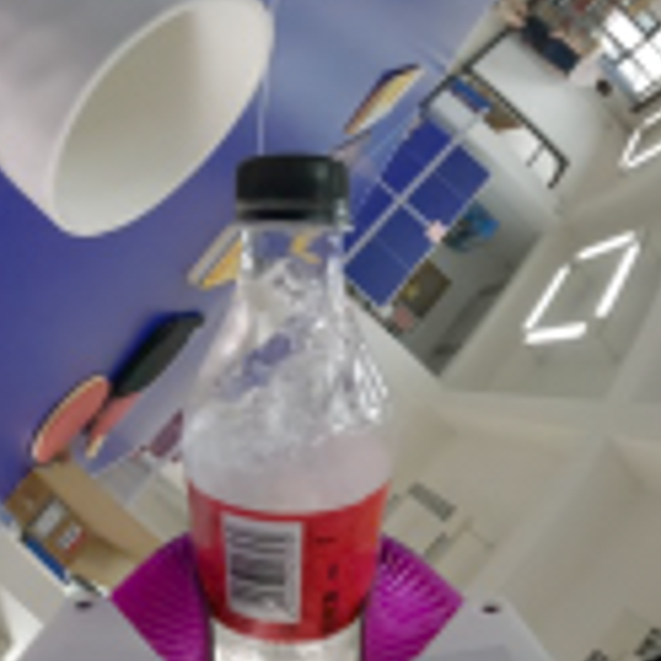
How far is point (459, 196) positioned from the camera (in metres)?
7.131

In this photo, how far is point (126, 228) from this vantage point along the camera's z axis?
36.1 cm

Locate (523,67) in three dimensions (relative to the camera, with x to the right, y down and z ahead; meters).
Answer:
(4.408, -5.806, 8.532)

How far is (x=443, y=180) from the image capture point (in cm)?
712.3

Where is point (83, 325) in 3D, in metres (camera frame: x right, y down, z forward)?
(-0.246, -0.007, 0.425)

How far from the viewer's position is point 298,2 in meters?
0.291

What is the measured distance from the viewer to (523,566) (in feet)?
9.091

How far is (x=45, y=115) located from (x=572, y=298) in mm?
7600

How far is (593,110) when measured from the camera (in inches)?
342.14

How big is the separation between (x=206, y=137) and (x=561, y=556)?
3.627 meters

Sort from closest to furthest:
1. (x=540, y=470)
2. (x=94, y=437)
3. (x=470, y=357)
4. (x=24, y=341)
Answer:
1. (x=24, y=341)
2. (x=94, y=437)
3. (x=540, y=470)
4. (x=470, y=357)

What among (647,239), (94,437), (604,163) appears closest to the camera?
(94,437)

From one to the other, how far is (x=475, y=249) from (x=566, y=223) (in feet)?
8.183

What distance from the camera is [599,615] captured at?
250.0 cm

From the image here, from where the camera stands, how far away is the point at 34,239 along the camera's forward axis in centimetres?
24.8

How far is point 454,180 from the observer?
715.7 cm

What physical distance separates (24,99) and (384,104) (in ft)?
2.798

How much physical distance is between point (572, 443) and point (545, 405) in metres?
0.516

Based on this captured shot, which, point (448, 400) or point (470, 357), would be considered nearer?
point (448, 400)

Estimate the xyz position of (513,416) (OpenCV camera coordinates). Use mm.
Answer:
(1839, 834, 4399)

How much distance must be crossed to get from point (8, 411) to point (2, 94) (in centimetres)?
39.9

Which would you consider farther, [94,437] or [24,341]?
[94,437]
